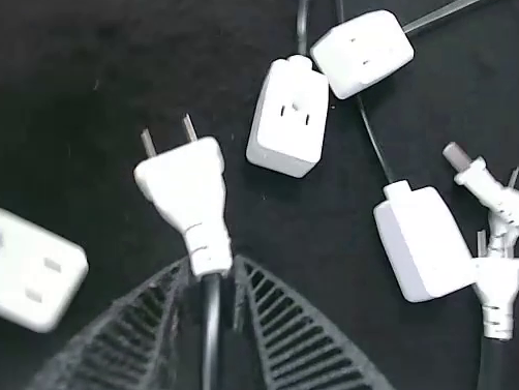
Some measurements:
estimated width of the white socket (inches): 1.2
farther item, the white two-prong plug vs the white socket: white socket
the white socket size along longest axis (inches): 2.1
